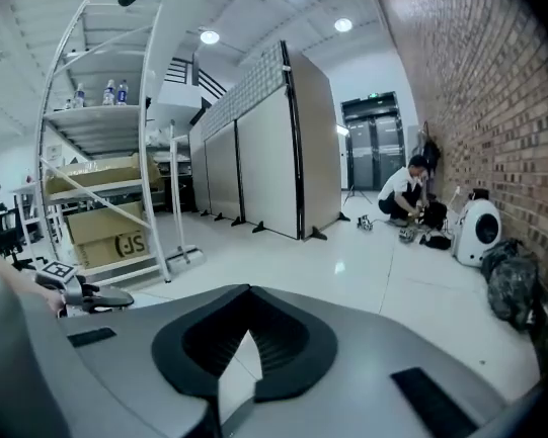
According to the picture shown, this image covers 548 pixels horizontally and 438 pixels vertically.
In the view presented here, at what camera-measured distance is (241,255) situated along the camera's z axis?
1.09 m

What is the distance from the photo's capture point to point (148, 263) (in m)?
0.87

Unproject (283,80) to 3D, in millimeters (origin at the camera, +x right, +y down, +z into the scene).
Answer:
(112, -1105, 968)

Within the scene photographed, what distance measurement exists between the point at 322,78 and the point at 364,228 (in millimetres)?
1695

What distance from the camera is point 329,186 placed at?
153.3 centimetres

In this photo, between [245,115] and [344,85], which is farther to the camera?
[344,85]

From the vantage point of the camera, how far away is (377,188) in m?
4.72

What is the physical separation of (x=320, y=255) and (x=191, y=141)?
319.2cm

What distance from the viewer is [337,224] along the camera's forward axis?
1702mm

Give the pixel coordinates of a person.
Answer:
[408,191]

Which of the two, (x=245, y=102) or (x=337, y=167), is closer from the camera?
(x=245, y=102)

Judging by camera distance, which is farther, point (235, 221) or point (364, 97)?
point (364, 97)

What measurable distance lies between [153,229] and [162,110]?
373.6cm

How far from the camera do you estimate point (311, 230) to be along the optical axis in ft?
4.44

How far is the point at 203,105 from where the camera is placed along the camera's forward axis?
9.903 feet

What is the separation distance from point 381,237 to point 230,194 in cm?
178.6

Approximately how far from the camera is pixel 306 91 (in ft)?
3.62

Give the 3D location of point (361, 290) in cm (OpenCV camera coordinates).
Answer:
(42.8, 34.8, 68.0)
